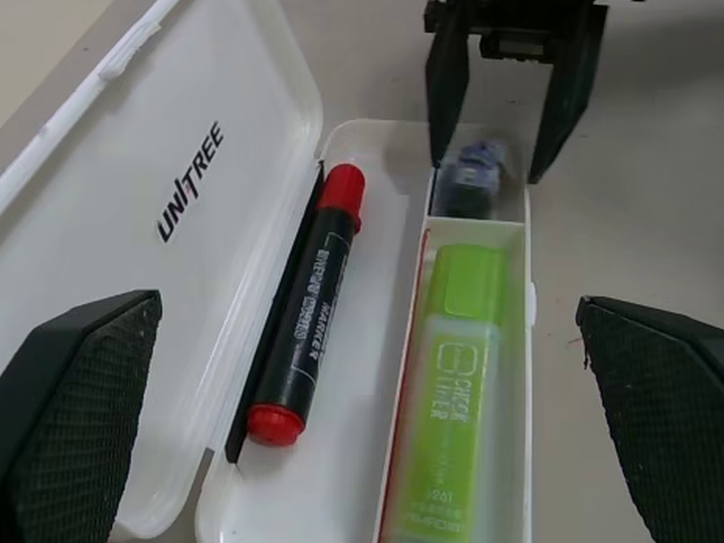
Query: Need depth of the point at (418, 247) from the camera. (in cm) Digits only.
Result: 22.0
Query: Estimate the distance that separates the slim black-barrelled red marker at pixel (305, 305) and the flat translucent light green highlighter at pixel (454, 409). (in cm) Digits only.
Result: 5.8
Query: Can you tell how far the flat translucent light green highlighter at pixel (454, 409) is from the camera? (in cm) Digits only.
Result: 17.1
Query: Estimate depth: the point at (97, 525). (in cm) Digits only.
Result: 7.4
Query: For this image, determine the depth of the point at (383, 506). (in cm) Digits only.
Result: 15.9
Query: The point at (97, 525) is how far from the point at (418, 247)? (in cm) Digits only.
Result: 16.0
Query: Distance of the slim black-barrelled red marker at pixel (305, 305) from the lens? (in cm) Digits only.
Result: 19.7
